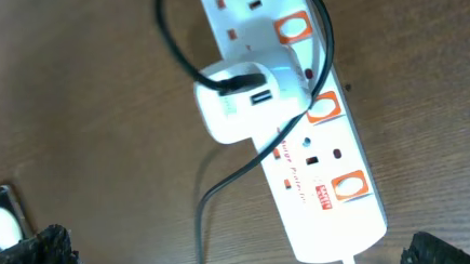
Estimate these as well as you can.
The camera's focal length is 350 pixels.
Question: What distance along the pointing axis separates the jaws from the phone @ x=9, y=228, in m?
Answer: The phone @ x=9, y=228: 0.236 meters.

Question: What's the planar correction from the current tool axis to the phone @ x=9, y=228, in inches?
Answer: Go 10.6 inches to the left and 8.2 inches down.

